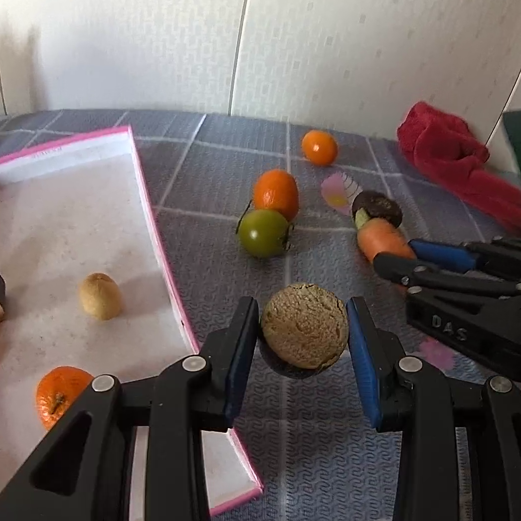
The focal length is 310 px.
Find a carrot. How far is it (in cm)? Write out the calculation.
Location: (376, 237)
Opposite edges: (357, 241), (403, 237)
Size in pixels = √((403 - 357)² + (241 - 237)²) = 46 px
Physical size ≈ 3.5 cm
Depth = focal length · physical size / size in pixels = 310 · 3.5 / 46 = 23.6 cm
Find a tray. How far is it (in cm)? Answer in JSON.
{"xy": [50, 214], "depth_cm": 19.1}
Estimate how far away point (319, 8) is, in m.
0.286
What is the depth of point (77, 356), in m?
0.129
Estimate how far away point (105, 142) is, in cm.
24.2
